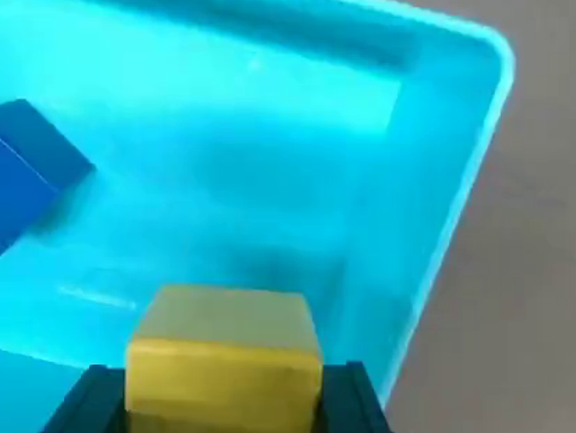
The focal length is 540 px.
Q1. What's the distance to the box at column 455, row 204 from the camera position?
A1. 18.4 centimetres.

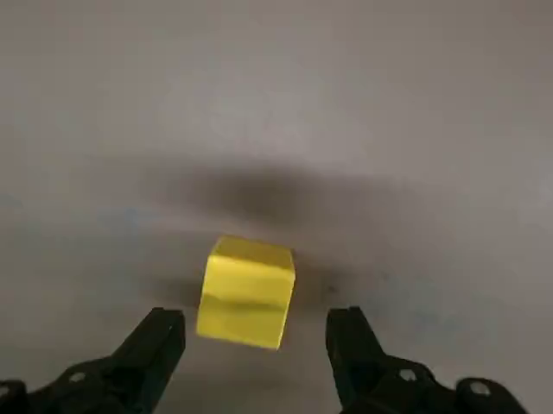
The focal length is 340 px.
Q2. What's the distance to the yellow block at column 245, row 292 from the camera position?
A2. 18.5 centimetres.

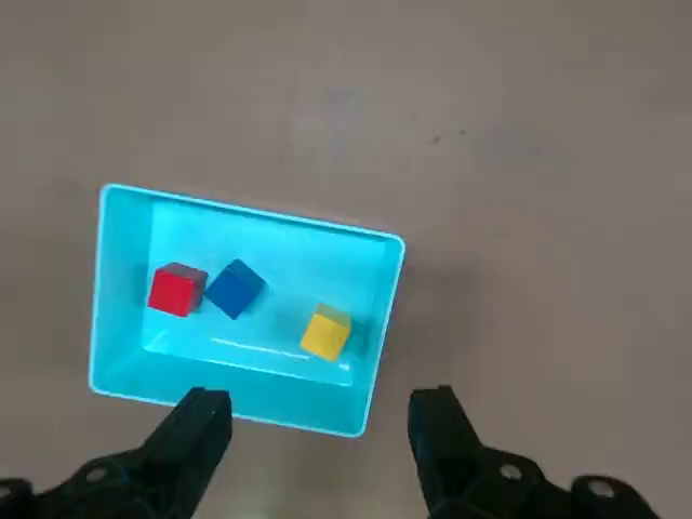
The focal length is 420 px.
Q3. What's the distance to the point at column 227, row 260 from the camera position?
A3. 53.7 centimetres.

